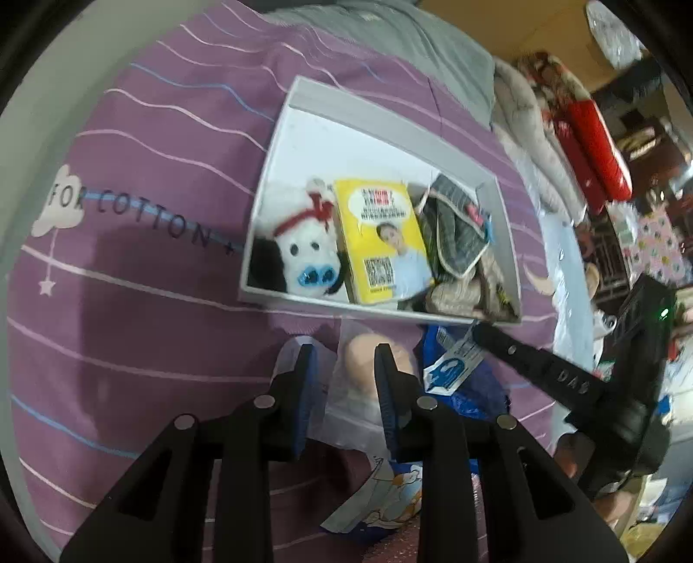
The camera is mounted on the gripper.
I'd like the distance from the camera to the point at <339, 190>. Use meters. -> Its depth is about 0.194 meters.
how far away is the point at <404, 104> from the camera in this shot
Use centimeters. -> Roughly 25.6 centimeters from the viewpoint.
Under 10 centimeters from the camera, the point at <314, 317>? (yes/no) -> no
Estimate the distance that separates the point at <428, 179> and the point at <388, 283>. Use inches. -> About 6.0 inches apart.
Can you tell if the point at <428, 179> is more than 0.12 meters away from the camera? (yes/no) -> yes
